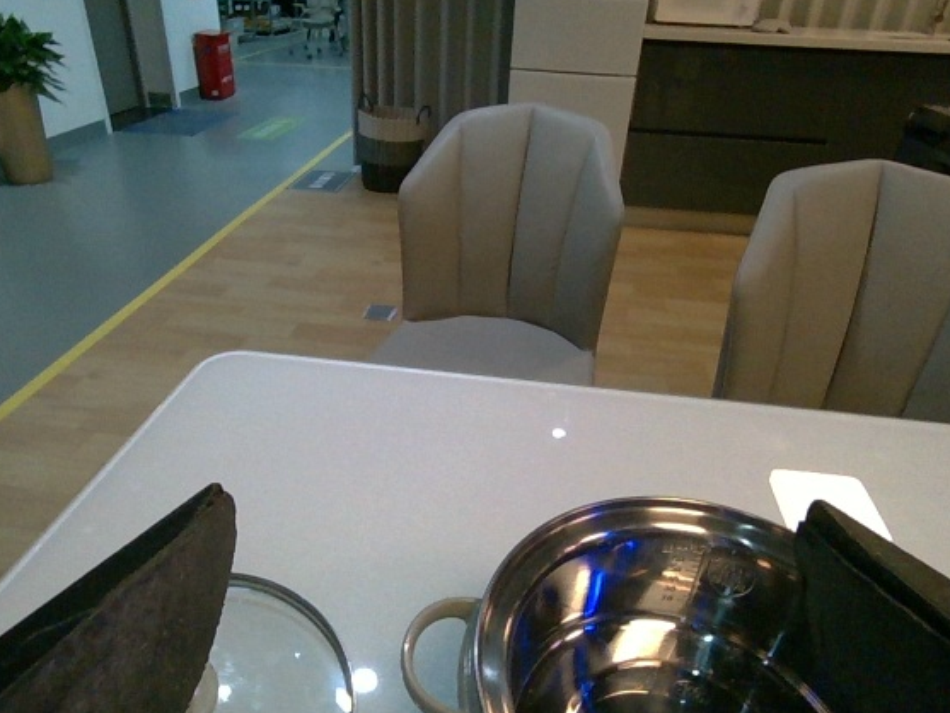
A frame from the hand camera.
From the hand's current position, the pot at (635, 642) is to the right.
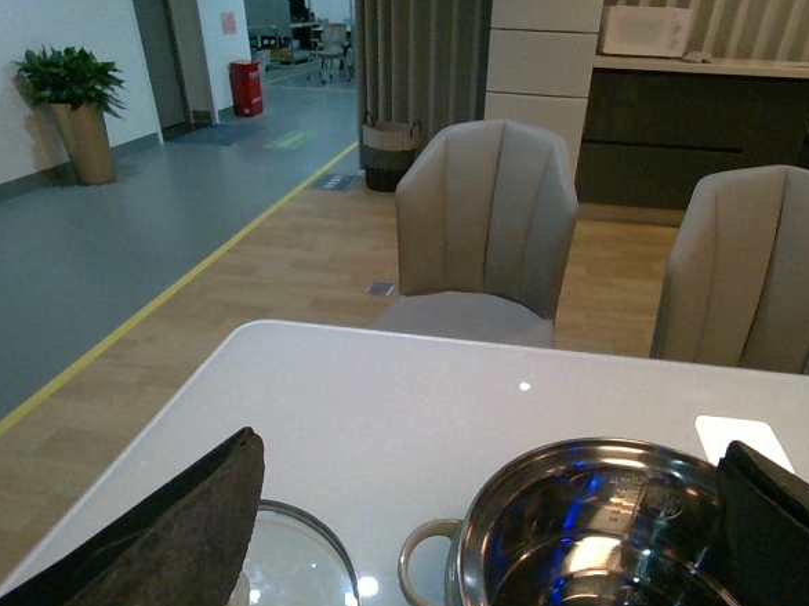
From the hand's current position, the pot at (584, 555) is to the right.
